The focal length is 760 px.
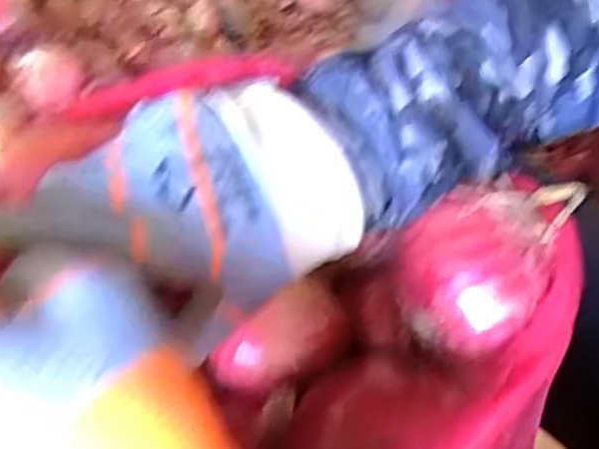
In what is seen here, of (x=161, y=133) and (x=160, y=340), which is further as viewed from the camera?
(x=161, y=133)

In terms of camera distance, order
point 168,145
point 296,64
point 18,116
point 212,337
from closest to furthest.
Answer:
point 168,145, point 212,337, point 18,116, point 296,64

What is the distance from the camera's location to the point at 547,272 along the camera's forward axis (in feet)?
1.03

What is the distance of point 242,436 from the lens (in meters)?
0.34

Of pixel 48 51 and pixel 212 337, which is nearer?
pixel 212 337

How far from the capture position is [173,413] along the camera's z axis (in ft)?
0.65

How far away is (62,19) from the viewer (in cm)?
122.2

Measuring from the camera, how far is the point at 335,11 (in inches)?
71.09

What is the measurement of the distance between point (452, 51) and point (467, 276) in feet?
0.35

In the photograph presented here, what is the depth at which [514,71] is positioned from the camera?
355 mm

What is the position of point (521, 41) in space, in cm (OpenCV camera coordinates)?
(10.3, -8.5, 35.2)

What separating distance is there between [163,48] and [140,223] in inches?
43.76

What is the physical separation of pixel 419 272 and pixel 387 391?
5.1cm

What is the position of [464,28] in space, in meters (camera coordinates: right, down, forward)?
(0.076, -0.090, 0.350)

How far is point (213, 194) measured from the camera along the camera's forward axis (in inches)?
11.10

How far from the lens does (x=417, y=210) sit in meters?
0.33

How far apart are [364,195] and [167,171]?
8.5 cm

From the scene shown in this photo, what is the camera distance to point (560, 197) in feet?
1.13

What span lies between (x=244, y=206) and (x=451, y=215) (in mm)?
90

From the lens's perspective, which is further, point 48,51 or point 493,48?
point 48,51

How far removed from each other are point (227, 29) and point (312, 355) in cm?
127.2

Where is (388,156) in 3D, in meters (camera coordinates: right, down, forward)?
(0.037, -0.028, 0.317)

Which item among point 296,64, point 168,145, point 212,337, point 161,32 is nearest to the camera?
point 168,145
